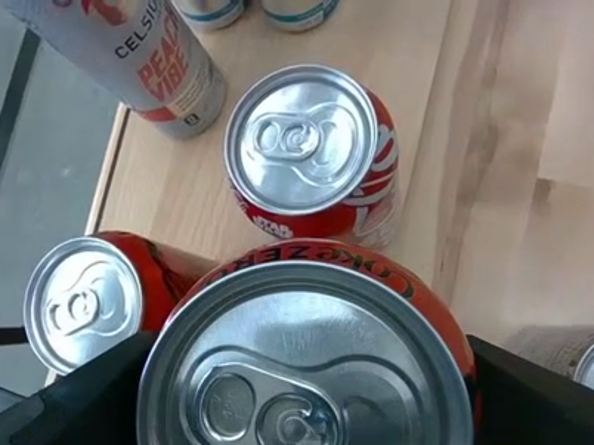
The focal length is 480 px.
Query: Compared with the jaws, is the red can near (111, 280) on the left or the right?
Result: left
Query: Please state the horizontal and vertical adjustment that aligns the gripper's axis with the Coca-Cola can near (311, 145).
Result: right 0.3 in; up 1.6 in
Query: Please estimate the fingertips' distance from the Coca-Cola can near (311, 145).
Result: 3.2 in
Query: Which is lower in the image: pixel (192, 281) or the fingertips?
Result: the fingertips
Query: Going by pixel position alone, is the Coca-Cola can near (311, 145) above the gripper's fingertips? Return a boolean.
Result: true
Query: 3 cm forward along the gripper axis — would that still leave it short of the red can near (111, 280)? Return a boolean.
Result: true
